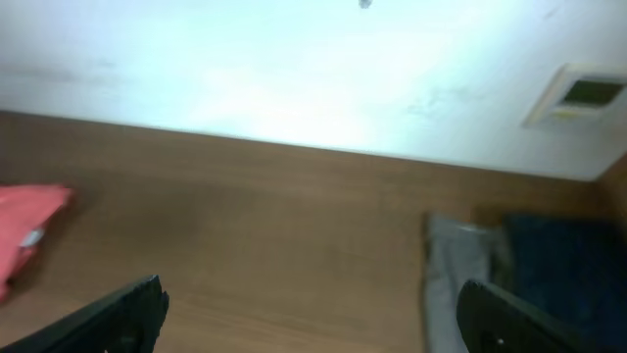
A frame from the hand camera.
Query: Estimate the camera's range to point [483, 264]. I need it in cm.
Result: 54.9 cm
Query: Estimate the camera's range to point [145, 39]. I need it in cm.
Result: 61.8 cm
Query: Estimate the camera's range to point [408, 179]. I need it in cm.
Result: 69.9 cm
Query: Estimate the camera's range to point [190, 311]. I need it in cm.
Result: 51.1 cm
Query: Estimate the camera's range to point [115, 104]. I need it in cm.
Result: 75.9 cm
Query: Estimate the camera's range to point [20, 202]. I need it in cm.
Result: 58.6 cm
Query: depth from camera for point [370, 172]
I need it in cm.
Result: 71.2 cm
Query: I'm wondering how far point [190, 311] is from point [483, 264]. I need it in cm.
Result: 50.0 cm
